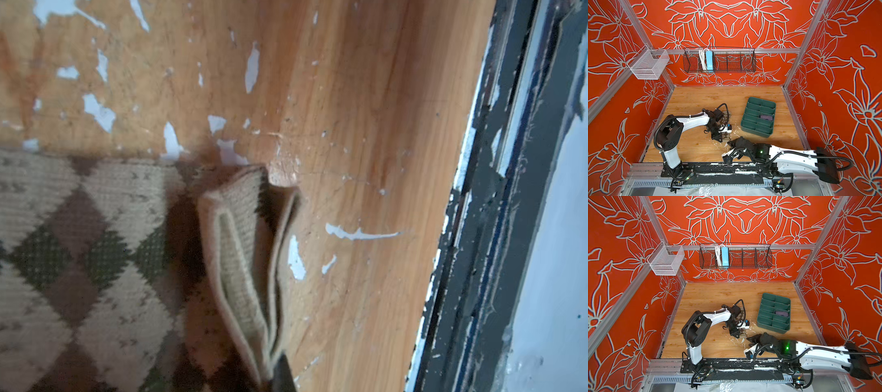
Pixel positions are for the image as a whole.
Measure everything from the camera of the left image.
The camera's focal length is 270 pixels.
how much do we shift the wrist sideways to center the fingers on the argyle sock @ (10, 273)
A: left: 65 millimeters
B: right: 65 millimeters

A

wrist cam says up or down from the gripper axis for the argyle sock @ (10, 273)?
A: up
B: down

A

